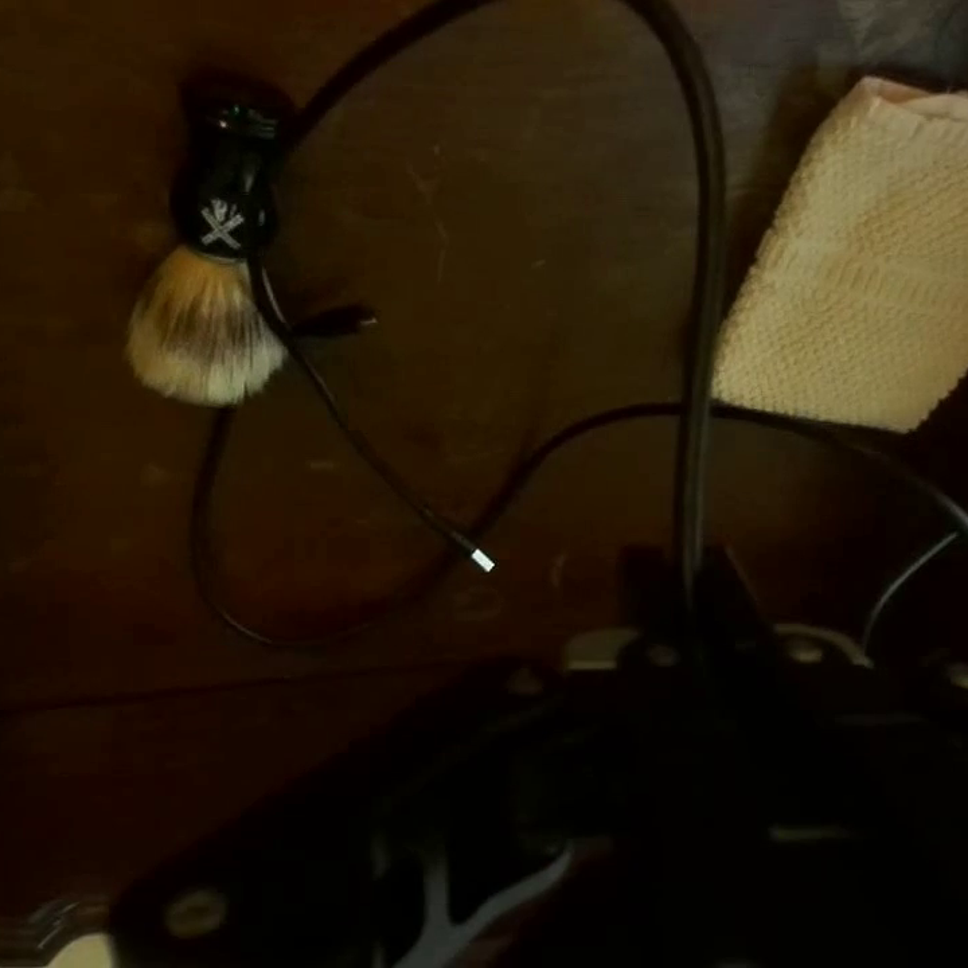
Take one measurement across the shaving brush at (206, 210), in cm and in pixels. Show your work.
Real span ≈ 11.6 cm
Opposite edges: (206, 405), (207, 78)
Span in pixels = √((207 − 206)² + (405 − 78)²) = 327 px
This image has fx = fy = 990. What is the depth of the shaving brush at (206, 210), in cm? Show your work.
Distance = focal length × real span ÷ span in pixels = 990 × 11.6 ÷ 327 = 35.1 cm
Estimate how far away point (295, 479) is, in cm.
42.4
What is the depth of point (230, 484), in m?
0.418
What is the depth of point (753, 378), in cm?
41.8
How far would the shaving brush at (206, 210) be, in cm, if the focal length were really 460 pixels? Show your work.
Distance = focal length × real span ÷ span in pixels = 460 × 11.6 ÷ 327 = 16.3 cm
